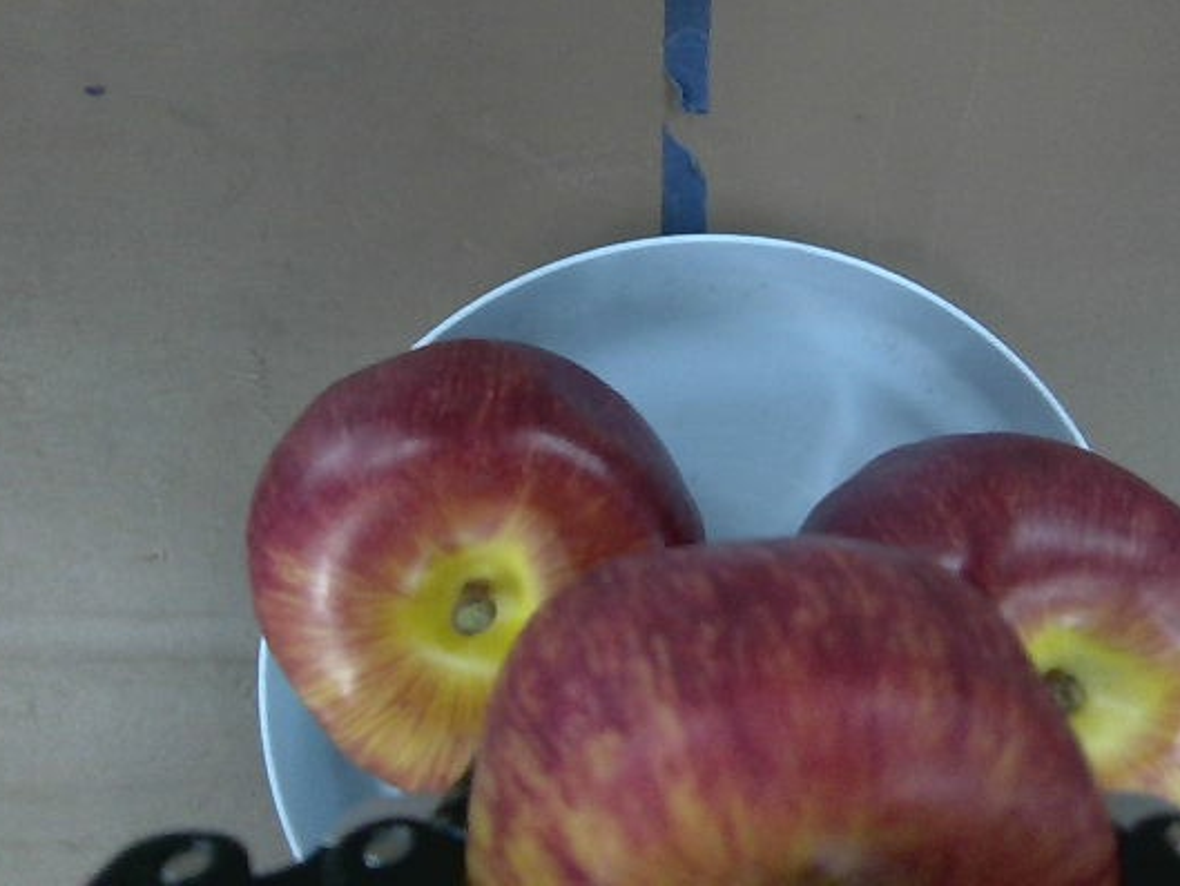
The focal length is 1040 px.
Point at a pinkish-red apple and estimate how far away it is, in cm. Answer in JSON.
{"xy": [465, 474], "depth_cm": 15.7}
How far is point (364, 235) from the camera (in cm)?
22.5
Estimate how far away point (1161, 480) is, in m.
0.236
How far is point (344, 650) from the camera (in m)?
0.157
